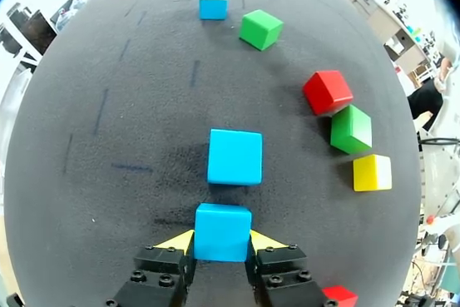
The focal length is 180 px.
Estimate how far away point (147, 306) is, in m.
0.045
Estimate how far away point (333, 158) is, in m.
0.134
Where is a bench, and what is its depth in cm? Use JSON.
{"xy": [113, 129], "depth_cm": 12.5}
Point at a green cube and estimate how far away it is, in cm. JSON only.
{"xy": [261, 30], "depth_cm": 12.2}
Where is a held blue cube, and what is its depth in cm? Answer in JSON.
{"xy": [222, 230], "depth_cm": 9.1}
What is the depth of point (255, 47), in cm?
14.5
